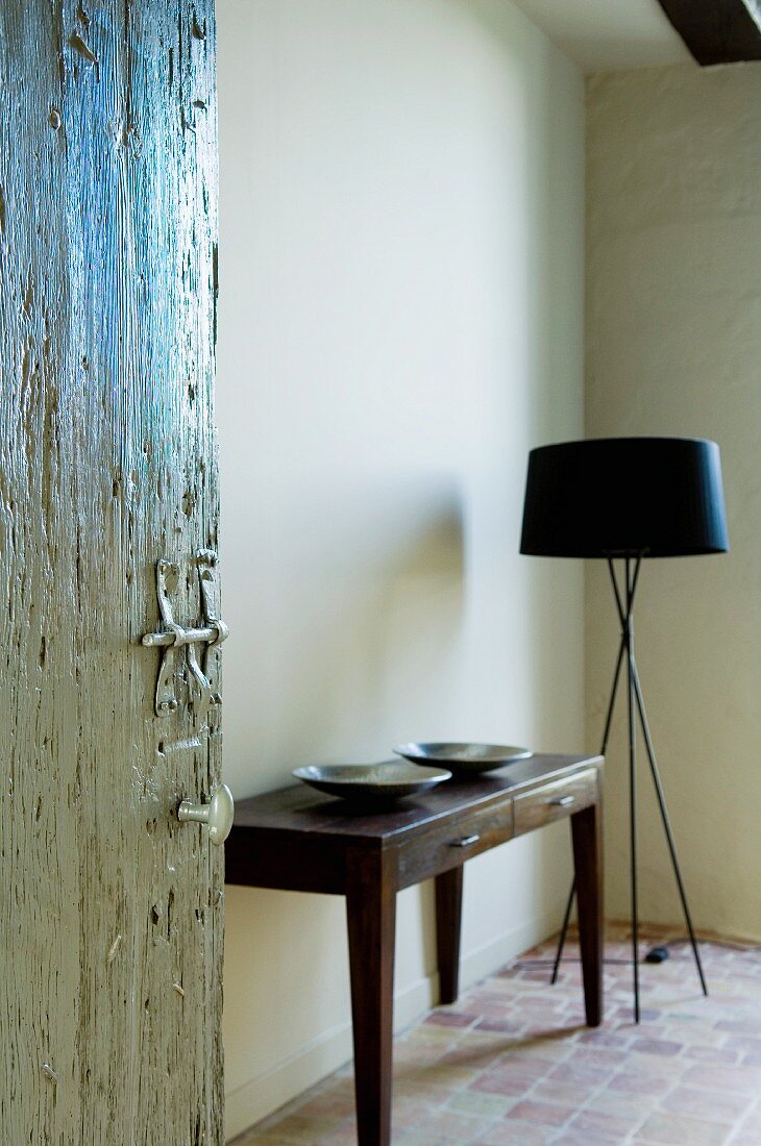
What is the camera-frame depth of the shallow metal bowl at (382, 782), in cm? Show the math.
Opposite edges: (304, 783), (451, 772)
Real size across the line of sight: about 35.1 cm
Size in pixels = sqrt((451 - 304)^2 + (783 - 772)^2) = 147 px
Focal length: about 1290 px
Depth = focal length * real size / size in pixels = 1290 * 35.1 / 147 = 308.0 cm
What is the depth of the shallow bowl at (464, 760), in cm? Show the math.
Opposite edges: (395, 750), (532, 755)
Real size across the line of sight: about 37.7 cm
Size in pixels = sqrt((532 - 395)^2 + (755 - 750)^2) = 137 px
Depth = focal length * real size / size in pixels = 1290 * 37.7 / 137 = 355.0 cm
